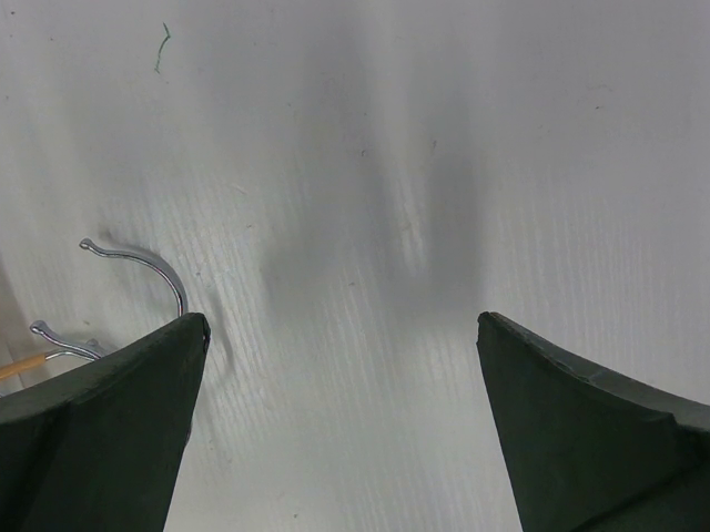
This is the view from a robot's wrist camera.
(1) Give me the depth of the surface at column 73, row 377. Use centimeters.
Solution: Around 9.2 cm
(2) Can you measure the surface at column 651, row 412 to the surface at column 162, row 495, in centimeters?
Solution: Around 10.5 cm
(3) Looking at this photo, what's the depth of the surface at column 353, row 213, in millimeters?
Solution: Around 184 mm
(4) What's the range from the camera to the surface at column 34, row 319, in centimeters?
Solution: Around 19.3 cm
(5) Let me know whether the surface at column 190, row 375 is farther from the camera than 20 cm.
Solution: No
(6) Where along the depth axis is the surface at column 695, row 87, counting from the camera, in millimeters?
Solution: Around 175 mm
